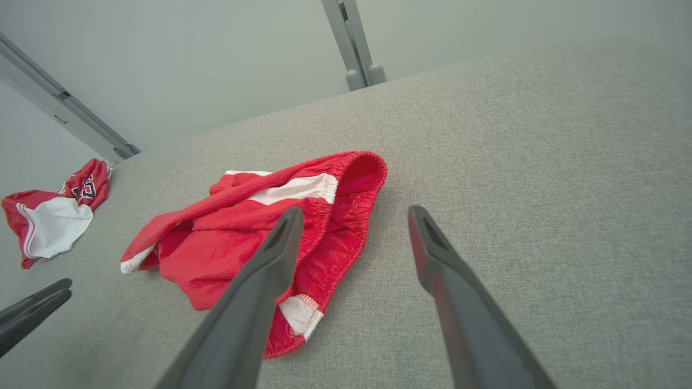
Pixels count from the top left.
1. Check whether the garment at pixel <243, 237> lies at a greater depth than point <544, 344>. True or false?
True.
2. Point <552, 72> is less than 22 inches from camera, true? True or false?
True.
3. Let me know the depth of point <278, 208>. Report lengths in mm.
243 millimetres.
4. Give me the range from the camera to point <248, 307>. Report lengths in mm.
66 millimetres.
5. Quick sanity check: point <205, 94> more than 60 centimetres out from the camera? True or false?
True.
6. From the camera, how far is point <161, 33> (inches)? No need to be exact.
28 inches.
